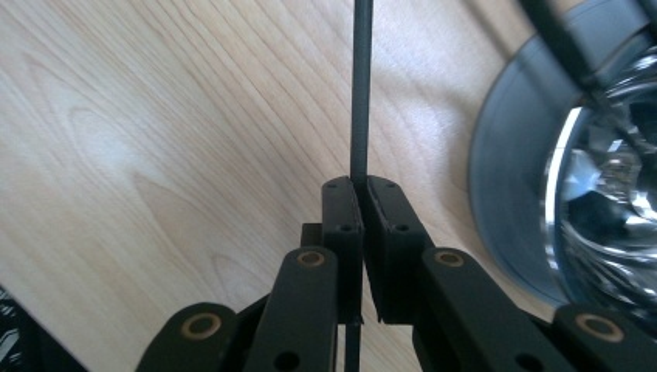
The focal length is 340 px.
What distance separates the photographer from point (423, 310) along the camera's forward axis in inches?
2.90

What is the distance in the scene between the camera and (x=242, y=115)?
0.528ft

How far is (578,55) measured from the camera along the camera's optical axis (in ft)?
0.49

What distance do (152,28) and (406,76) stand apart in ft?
0.39

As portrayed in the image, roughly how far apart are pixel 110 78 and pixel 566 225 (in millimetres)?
231

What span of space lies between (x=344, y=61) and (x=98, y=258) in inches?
6.36

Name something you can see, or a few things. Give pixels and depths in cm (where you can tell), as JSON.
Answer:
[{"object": "rod", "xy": [360, 86]}, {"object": "shiny disc", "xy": [533, 172], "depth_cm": 16.0}]

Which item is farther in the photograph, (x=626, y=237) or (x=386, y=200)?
(x=626, y=237)

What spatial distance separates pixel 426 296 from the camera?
6.9 cm

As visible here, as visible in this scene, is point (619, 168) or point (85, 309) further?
point (85, 309)

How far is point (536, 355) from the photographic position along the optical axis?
0.155 ft

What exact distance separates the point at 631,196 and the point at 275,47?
18.0 cm

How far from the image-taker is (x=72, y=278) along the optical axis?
17.8cm

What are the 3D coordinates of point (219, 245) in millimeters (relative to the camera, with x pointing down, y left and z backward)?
(31, 56, -173)

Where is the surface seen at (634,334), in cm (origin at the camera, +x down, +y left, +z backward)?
(2.4, -4.9, -5.4)

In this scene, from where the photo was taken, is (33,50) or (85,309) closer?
(33,50)

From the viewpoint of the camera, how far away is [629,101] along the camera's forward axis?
14.9 cm

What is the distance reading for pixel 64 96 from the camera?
16.1 cm
